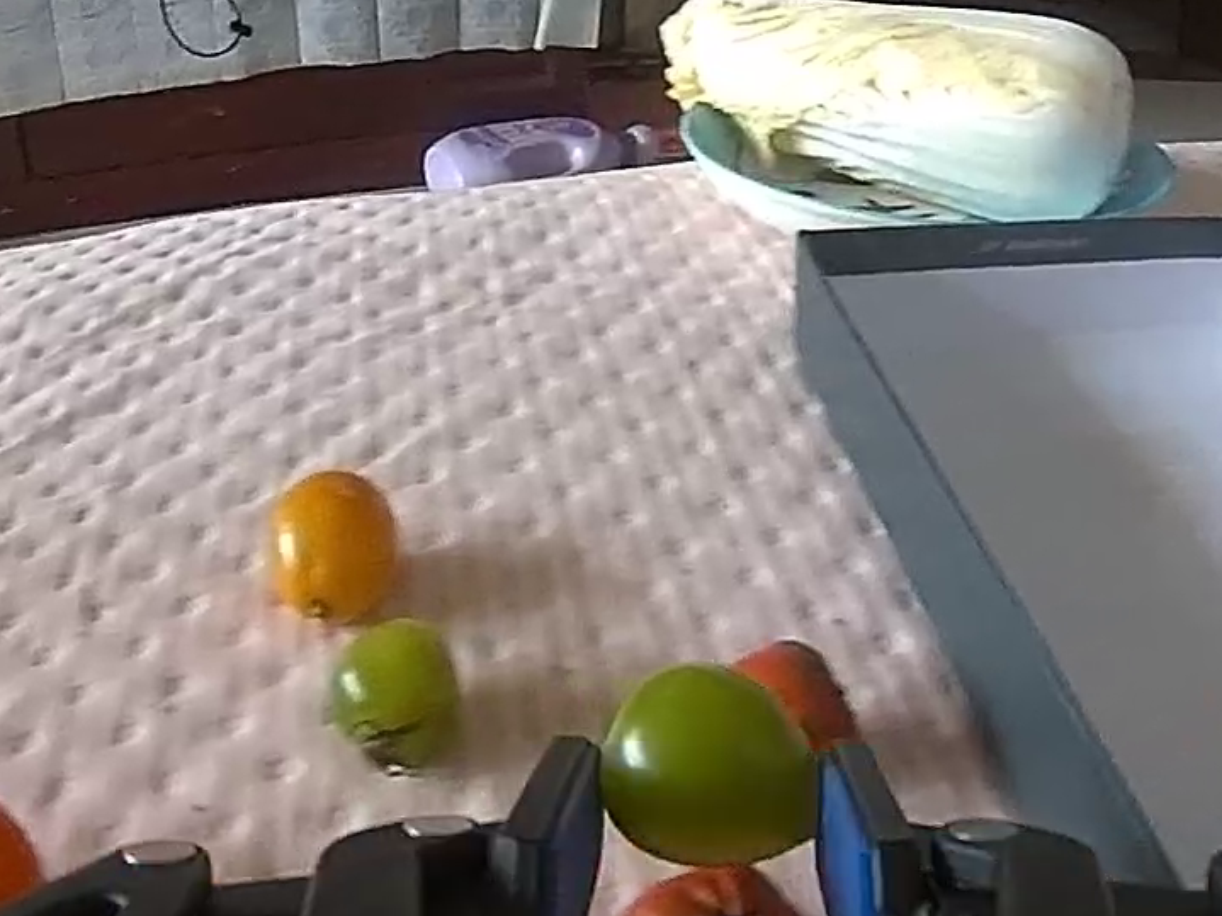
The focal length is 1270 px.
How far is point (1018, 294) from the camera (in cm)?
41.0
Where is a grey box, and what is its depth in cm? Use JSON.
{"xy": [937, 498], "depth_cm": 27.7}
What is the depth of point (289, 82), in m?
1.632
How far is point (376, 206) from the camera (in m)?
0.511
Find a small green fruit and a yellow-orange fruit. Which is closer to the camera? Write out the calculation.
Small green fruit: pixel (393, 694), depth ≈ 24.8 cm
Yellow-orange fruit: pixel (328, 541), depth ≈ 28.4 cm
Comparison: 24.8 < 28.4
Answer: small green fruit
